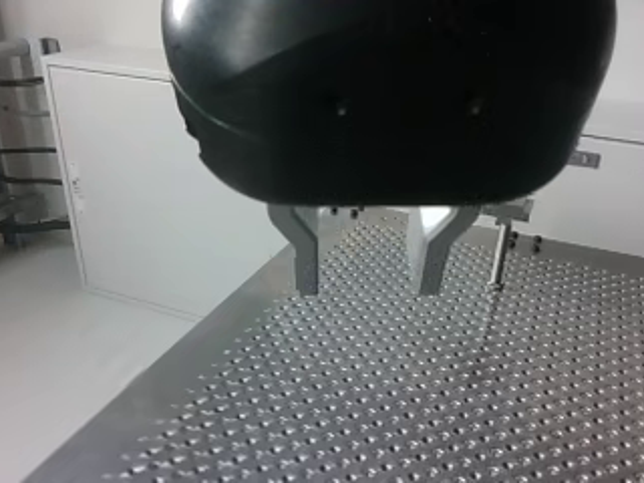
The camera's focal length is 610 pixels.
### I'd like the distance from the camera to the post at (x=500, y=254). [cm] Format: JSON
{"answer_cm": 66.3}

### I'd like the distance from the camera to pixel (x=39, y=153). [cm] Format: JSON
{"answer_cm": 206.5}

### I'd like the distance from the camera to pixel (x=61, y=260). [cm] Format: JSON
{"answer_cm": 211.8}

### I'd like the distance from the camera to pixel (x=198, y=397). [cm] Format: JSON
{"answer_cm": 49.5}

### I'd like the distance from the camera to pixel (x=260, y=214). [cm] Format: JSON
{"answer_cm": 154.4}

### I'd like the distance from the camera to pixel (x=325, y=369). [cm] Format: JSON
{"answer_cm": 53.5}

### Depth reading at pixel (x=447, y=455) (cm)? Format: JSON
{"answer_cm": 44.8}

